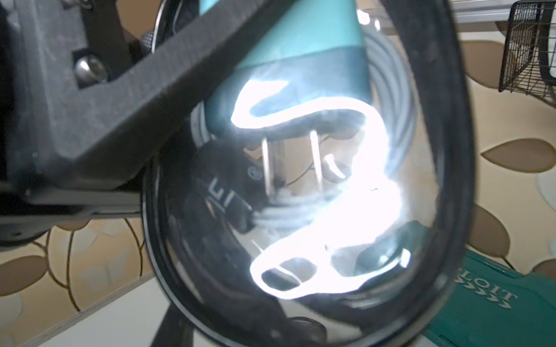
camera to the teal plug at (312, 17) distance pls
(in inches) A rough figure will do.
3 inches
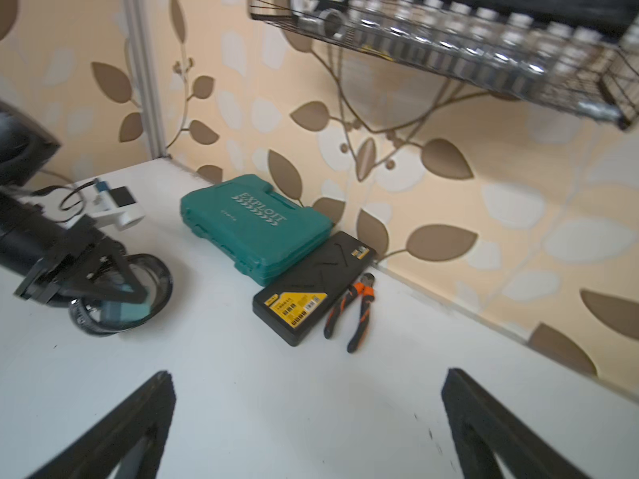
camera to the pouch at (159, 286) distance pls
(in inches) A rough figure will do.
14 inches
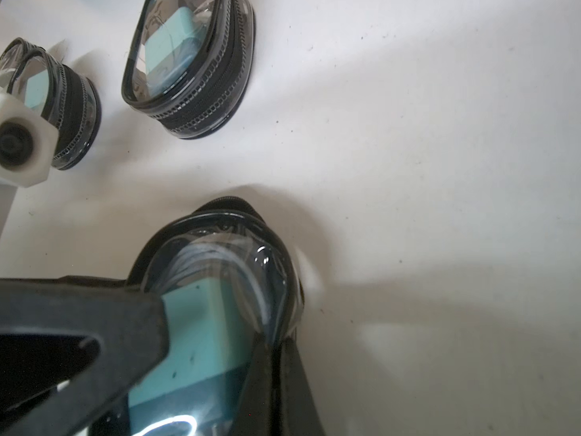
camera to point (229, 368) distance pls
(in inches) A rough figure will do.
4 inches
